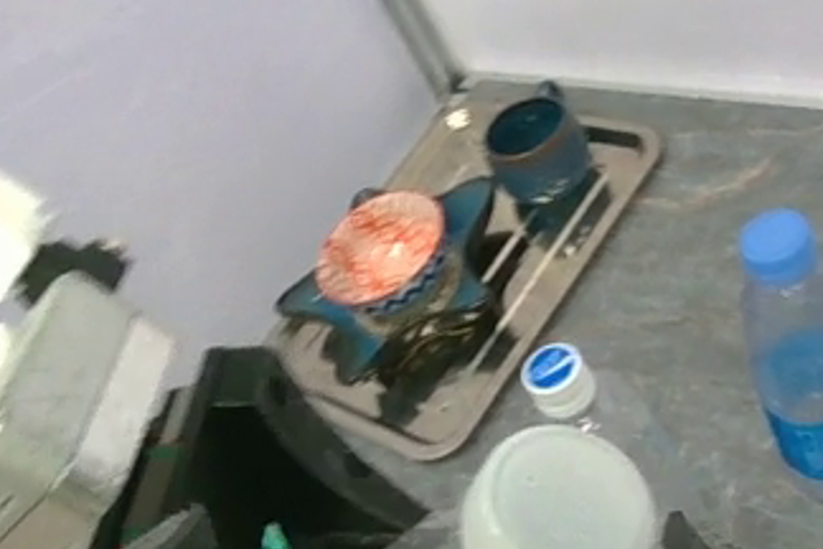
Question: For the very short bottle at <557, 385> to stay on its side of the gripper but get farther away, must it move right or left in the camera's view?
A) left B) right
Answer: B)

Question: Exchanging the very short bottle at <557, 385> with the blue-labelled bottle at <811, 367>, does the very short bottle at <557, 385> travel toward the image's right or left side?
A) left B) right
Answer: B)

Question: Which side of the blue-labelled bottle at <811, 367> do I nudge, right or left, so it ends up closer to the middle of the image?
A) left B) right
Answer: B)

